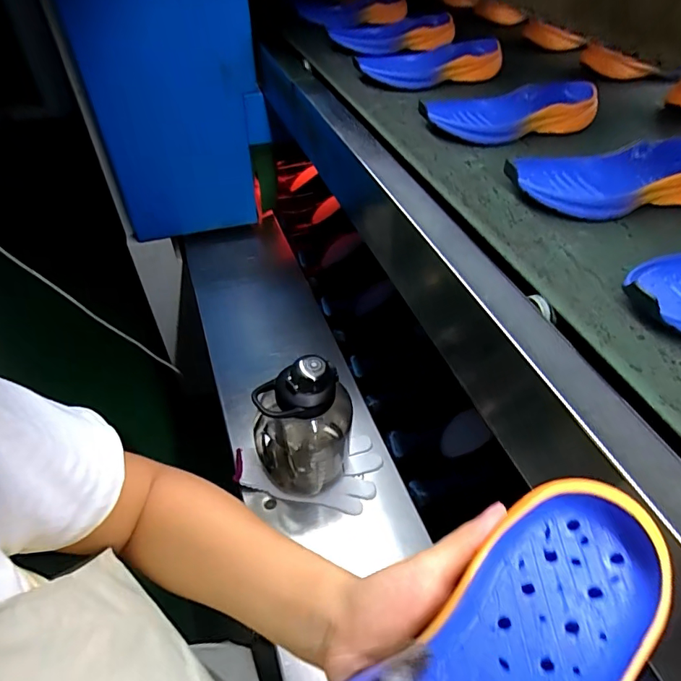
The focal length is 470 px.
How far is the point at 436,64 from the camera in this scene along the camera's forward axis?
770 millimetres

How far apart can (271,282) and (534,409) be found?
0.63m

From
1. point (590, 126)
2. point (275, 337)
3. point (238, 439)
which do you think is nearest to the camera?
point (590, 126)

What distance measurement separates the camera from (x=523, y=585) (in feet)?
0.76

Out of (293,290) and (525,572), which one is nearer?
(525,572)

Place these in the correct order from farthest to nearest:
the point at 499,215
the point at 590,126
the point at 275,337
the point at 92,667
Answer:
the point at 275,337, the point at 590,126, the point at 499,215, the point at 92,667

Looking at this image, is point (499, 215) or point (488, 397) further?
point (488, 397)

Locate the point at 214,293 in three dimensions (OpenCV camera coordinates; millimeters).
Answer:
(-286, -108, 1062)

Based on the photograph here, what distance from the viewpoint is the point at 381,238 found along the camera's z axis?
1348 mm

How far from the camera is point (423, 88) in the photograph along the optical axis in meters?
0.75

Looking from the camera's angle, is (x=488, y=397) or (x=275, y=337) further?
(x=275, y=337)

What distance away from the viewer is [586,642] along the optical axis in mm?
215

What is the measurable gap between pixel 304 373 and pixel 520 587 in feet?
1.24

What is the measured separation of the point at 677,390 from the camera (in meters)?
0.33

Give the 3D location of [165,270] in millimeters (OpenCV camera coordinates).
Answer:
(-438, -176, 1168)

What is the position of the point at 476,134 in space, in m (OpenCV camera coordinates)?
(0.169, -0.257, 0.584)

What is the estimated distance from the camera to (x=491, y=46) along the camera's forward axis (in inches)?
30.88

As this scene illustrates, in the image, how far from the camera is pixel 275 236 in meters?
1.18

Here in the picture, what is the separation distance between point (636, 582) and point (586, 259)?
0.29 meters

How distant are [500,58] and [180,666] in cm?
91.9

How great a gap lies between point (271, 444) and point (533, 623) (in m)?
0.55

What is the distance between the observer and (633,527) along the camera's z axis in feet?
0.76

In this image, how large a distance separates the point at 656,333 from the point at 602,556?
21.2 cm
